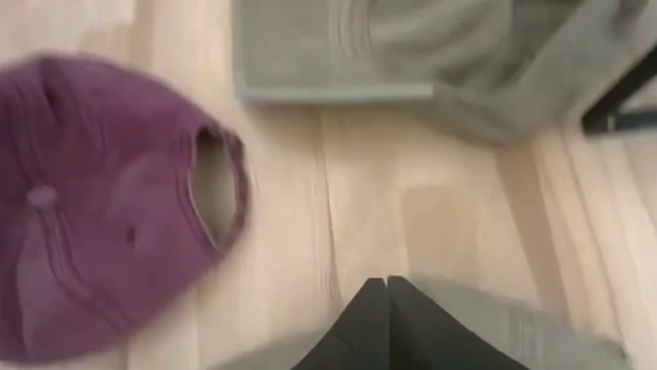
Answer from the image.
If a push sent the tan hat seen at (489,56) sliding away from the maroon hat seen at (74,240), which direction would it head from the camera's viewpoint, right or left?
a: left
b: right
b
If the maroon hat seen at (74,240) were knocked directly away from the brim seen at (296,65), would it slide toward the right or left edge of the picture?
a: left
b: right
a
Shove the tan hat seen at (489,56) toward the brim: does it go left or right in this picture?
a: right
b: left
b
A curtain is raised over the photo from its bottom edge. Which of the tan hat seen at (489,56) or the maroon hat seen at (74,240) gets covered first?
a: the maroon hat
b: the tan hat
a
